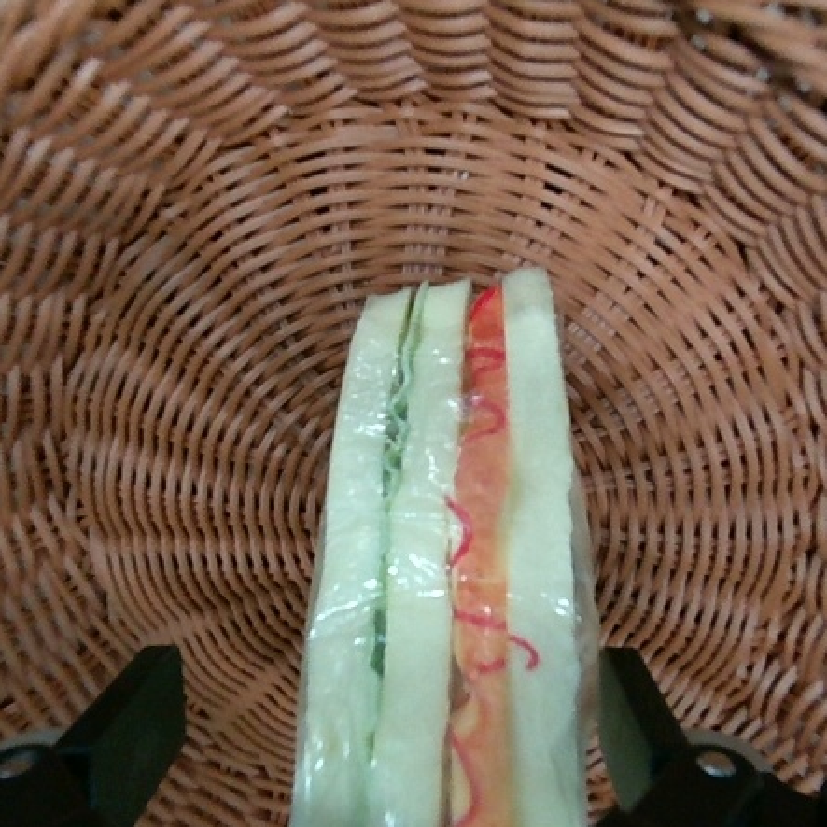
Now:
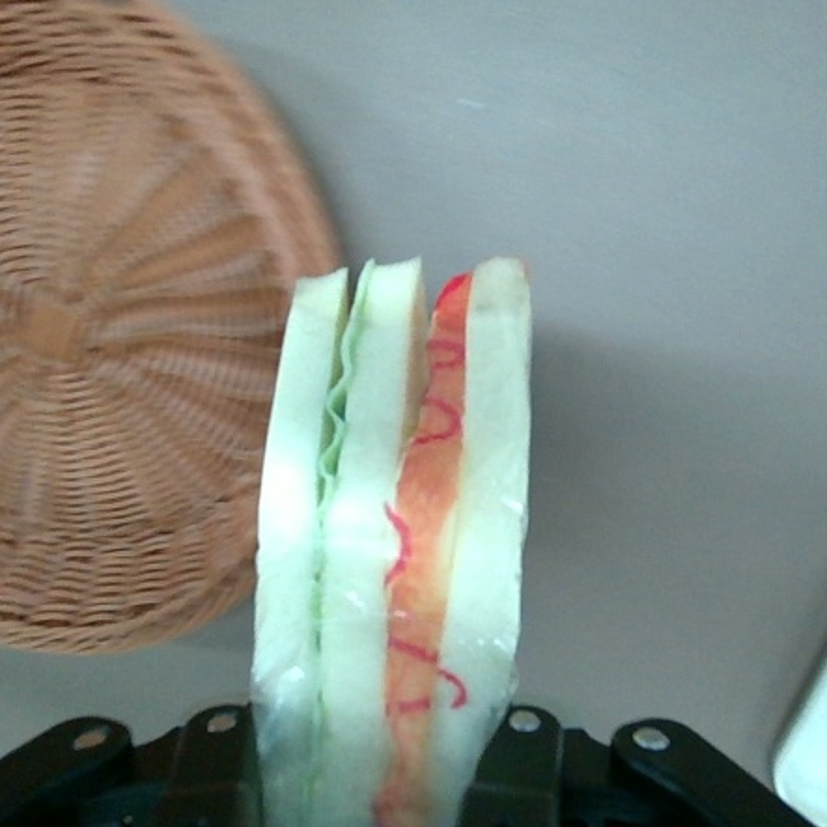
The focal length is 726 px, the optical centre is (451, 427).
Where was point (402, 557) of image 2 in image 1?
moved
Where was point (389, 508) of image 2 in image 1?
moved
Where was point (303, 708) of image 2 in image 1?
moved
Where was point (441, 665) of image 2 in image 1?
moved
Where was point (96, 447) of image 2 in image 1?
hidden
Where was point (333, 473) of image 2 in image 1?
moved
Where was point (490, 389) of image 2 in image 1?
moved
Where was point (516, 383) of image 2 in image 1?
moved
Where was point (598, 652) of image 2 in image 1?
out of view
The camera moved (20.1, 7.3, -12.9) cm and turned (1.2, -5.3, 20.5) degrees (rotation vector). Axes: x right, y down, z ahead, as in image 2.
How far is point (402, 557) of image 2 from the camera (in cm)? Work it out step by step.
Match in image 1: it moved, so can't triangulate
Depth by eye ≈ 11.5 cm
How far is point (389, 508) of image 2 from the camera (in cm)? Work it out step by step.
Match in image 1: it moved, so can't triangulate
Depth by eye ≈ 11.8 cm
